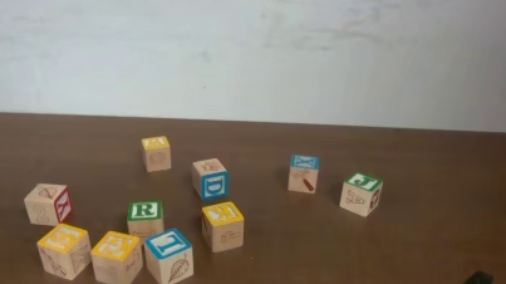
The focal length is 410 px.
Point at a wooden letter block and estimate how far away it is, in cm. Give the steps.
Pixel: (116, 250)
Endpoints: (92, 252), (143, 266)
Span in the image = √((143 - 92)² + (266 - 252)²) = 53 px
Actual span ≈ 4.4 cm
Distance from the camera = focal length × actual span / span in the image = 410 × 4.4 / 53 = 34.0 cm
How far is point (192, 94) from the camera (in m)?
0.636
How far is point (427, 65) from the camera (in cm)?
58.3
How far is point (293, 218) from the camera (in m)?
0.423
